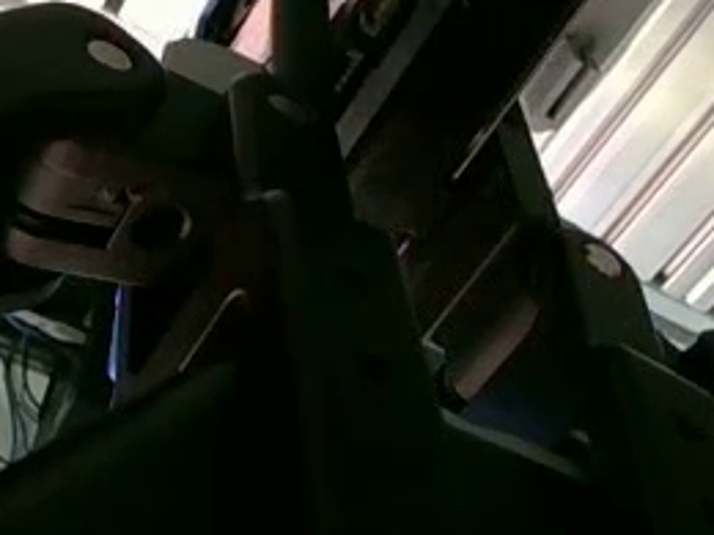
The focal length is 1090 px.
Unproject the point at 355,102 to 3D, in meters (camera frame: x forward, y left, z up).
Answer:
(0.136, 0.000, 0.021)

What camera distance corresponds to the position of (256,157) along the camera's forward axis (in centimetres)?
10.8

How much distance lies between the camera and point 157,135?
11.2 centimetres

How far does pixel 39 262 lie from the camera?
10.8cm

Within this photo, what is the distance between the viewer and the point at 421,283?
0.471 ft

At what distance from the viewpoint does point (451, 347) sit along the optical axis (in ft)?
0.44

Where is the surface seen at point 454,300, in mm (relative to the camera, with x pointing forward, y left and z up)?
(137, -12, -4)

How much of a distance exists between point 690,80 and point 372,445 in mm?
479

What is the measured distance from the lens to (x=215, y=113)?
120 mm

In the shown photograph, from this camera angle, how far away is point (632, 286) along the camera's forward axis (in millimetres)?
127

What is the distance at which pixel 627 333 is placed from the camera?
0.386 feet

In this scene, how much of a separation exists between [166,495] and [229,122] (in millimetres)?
51

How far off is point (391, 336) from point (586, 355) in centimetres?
2.7

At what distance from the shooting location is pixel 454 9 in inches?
5.11

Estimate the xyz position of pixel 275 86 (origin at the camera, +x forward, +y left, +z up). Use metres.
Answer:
(0.121, 0.009, 0.020)
